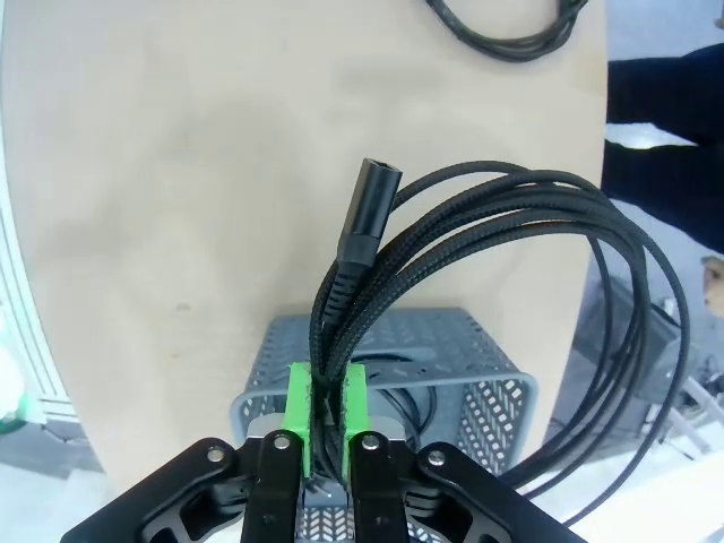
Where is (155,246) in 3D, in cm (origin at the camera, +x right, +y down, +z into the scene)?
(-18.7, -3.2, 33.9)

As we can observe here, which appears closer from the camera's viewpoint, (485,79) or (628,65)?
(485,79)

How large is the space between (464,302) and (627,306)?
1263 millimetres

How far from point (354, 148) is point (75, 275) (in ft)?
0.98

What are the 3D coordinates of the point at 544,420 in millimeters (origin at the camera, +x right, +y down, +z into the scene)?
(230, 175, 463)

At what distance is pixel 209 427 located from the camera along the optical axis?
423mm

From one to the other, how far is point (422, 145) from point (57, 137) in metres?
0.34

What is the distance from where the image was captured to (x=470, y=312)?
15.41 inches

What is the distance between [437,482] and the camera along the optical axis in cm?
8.8

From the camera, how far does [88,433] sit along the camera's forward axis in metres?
0.42

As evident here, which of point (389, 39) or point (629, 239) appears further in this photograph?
point (389, 39)

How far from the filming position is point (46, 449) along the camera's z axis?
1.53 meters

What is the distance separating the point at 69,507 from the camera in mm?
1352

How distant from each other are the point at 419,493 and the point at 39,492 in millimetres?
2299

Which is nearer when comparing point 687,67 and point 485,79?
point 485,79

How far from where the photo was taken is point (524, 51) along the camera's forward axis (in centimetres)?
28.6

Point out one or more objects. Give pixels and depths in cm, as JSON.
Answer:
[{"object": "grey basket", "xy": [487, 375], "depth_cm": 27.2}]

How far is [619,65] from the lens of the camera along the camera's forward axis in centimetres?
70.2
